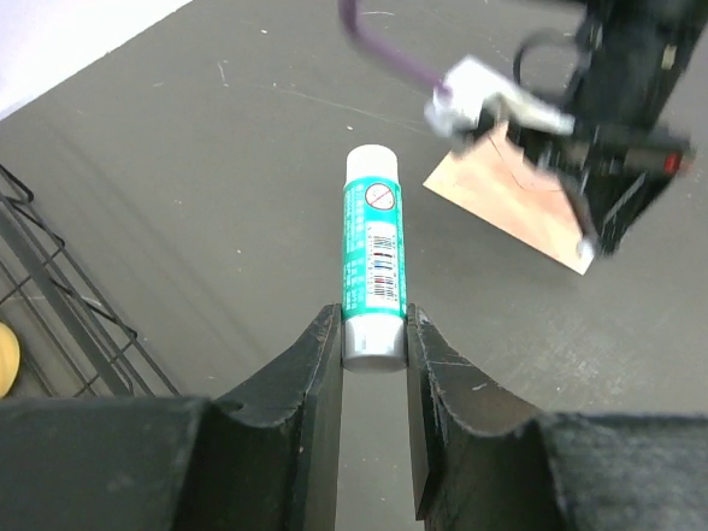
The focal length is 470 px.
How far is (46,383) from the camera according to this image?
15.12 inches

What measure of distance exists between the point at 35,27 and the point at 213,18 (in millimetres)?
191

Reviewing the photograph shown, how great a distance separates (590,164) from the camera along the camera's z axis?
0.273m

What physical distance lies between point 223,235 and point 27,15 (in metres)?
0.346

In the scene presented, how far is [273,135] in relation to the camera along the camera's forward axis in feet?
1.578

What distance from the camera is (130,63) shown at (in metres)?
0.550

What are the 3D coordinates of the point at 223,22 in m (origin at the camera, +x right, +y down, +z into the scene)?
(-0.159, -0.296, 0.569)

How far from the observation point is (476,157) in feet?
1.457

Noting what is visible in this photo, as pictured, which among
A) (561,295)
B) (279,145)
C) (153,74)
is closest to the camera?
(561,295)

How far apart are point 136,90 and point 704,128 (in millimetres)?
596

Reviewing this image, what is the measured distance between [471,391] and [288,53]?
0.531m

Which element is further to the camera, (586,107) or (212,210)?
(212,210)

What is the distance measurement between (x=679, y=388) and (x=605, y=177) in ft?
0.572

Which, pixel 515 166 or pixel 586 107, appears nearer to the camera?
pixel 586 107

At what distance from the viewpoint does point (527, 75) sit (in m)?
0.489

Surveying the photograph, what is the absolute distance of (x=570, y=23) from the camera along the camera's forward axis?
0.518 meters

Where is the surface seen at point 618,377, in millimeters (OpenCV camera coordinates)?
(200, 85, 347)

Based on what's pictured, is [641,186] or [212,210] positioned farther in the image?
[212,210]

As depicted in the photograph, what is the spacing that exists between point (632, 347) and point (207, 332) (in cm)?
33.8

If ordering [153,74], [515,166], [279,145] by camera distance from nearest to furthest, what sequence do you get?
[515,166], [279,145], [153,74]

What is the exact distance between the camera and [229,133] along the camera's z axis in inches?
19.20

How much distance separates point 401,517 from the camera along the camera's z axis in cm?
32.0

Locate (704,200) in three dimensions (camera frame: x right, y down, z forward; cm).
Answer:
(31.6, -5.8, 40.6)
